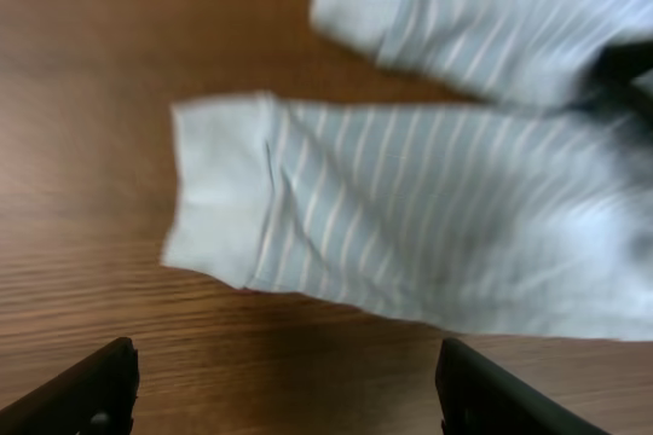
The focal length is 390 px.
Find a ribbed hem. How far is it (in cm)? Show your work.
Pixel: (224, 126)
Edges: (213, 275), (225, 98)
Size in pixels = √((225 - 213)² + (275 - 98)²) = 177 px
Actual size ≈ 6.6 cm
Depth = focal length × actual size / size in pixels = 390 × 6.6 / 177 = 14.5 cm
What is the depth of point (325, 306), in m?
0.175
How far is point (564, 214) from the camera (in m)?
0.196
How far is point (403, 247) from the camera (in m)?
0.179
